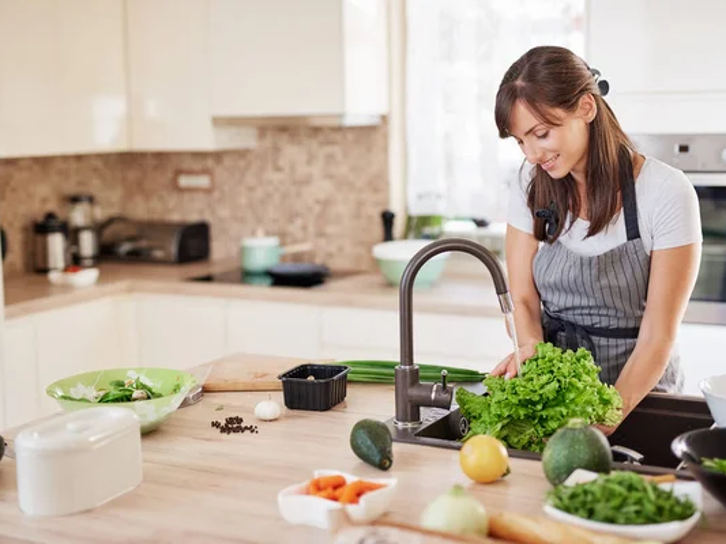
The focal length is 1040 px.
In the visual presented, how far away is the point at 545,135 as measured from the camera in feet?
8.07

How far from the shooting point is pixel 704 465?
173cm

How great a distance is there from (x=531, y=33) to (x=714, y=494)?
116 inches

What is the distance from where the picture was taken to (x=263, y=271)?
4651mm

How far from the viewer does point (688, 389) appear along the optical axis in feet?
11.7

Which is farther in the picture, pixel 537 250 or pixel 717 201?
pixel 717 201

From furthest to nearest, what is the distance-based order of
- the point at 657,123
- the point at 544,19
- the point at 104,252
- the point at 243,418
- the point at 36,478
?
1. the point at 104,252
2. the point at 544,19
3. the point at 657,123
4. the point at 243,418
5. the point at 36,478

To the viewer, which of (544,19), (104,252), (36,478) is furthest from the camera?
(104,252)

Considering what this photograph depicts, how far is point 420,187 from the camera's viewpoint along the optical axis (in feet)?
15.3

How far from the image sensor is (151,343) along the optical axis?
452 centimetres

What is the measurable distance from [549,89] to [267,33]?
88.3 inches

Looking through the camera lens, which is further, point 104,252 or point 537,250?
point 104,252

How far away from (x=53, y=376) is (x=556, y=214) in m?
2.33

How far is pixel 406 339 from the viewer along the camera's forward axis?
2.18m

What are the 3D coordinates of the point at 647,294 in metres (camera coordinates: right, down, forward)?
(0.68, 0.05, 2.51)

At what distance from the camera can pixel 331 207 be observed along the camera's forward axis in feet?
15.9

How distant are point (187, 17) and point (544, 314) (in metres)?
2.52

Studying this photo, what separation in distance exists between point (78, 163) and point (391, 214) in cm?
161

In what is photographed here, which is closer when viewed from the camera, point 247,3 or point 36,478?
point 36,478

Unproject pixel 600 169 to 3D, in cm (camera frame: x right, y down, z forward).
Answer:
(58, -25, 255)

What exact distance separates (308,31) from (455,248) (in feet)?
7.94

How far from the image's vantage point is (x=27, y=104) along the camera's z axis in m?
4.22

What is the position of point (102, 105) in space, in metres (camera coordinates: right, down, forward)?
(-1.15, -0.74, 4.62)
